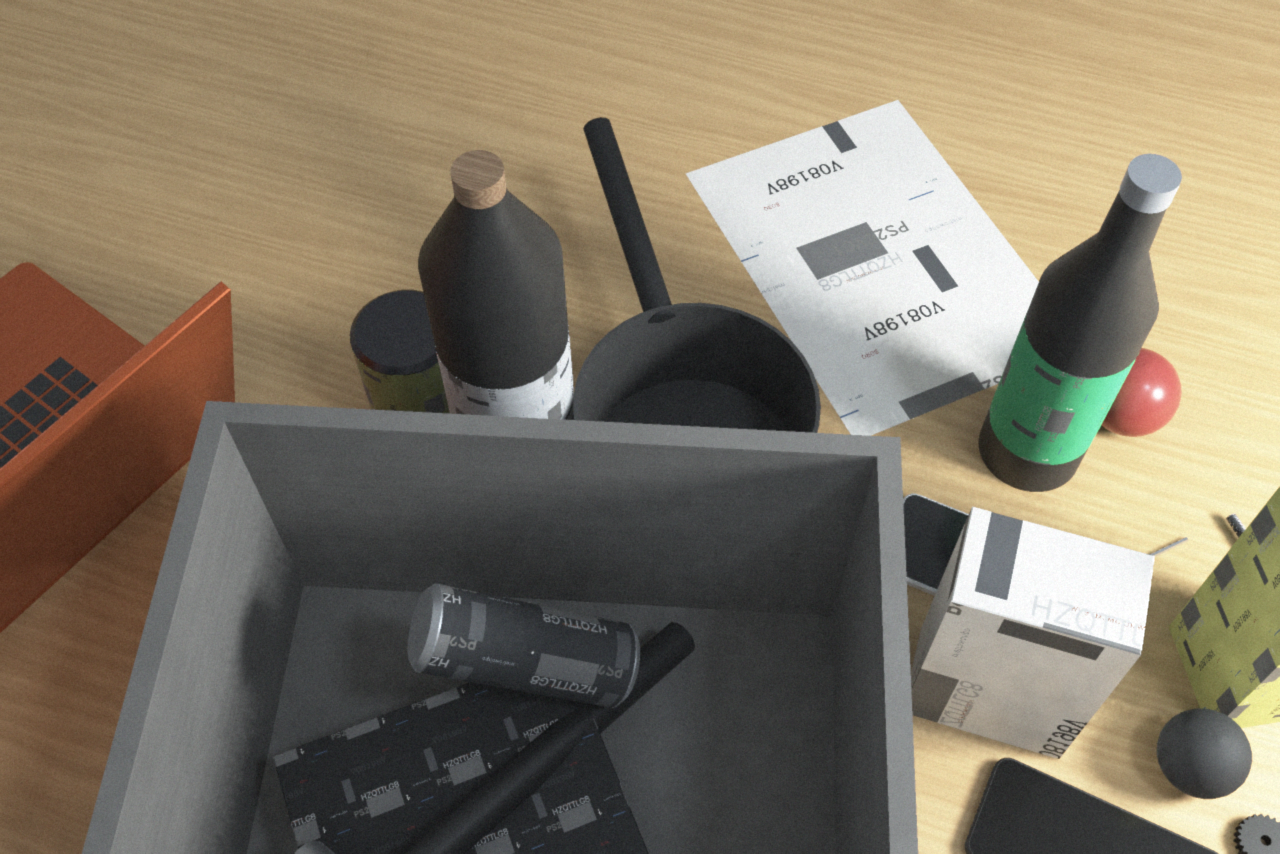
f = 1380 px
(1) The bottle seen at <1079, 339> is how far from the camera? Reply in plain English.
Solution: That's 86.0 cm.
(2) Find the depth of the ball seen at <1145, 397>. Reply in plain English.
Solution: 98.9 cm, roughly.
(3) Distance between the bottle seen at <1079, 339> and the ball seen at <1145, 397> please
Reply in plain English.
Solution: Close to 16.0 cm.
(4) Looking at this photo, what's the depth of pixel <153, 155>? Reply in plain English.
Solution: Depth: 119.6 cm.
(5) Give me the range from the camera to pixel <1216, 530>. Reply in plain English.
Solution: Depth: 99.8 cm.
